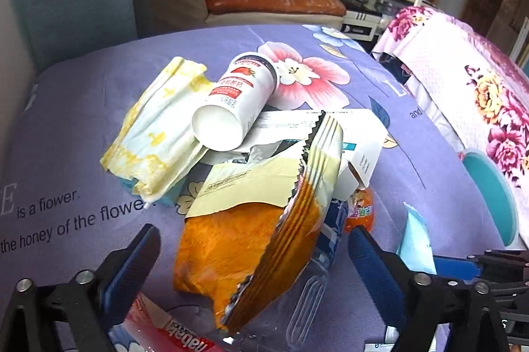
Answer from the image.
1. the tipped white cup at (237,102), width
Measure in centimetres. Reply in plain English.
The span of the tipped white cup at (237,102) from edge to edge is 4.2 centimetres.
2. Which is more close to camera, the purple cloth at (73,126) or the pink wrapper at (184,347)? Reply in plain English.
Comparing how far the purple cloth at (73,126) and the pink wrapper at (184,347) are from the camera, the nearer is the pink wrapper.
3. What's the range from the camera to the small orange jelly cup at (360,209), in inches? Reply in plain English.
The small orange jelly cup at (360,209) is at a depth of 7.4 inches.
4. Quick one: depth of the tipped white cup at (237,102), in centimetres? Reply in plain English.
Relative to the camera, the tipped white cup at (237,102) sits at a depth of 17.5 centimetres.
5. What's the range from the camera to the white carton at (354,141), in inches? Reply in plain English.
Looking through the camera, the white carton at (354,141) is about 5.6 inches away.
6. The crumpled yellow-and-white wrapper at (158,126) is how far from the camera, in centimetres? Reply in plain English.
Along the camera's viewing axis, the crumpled yellow-and-white wrapper at (158,126) is 18.9 centimetres out.
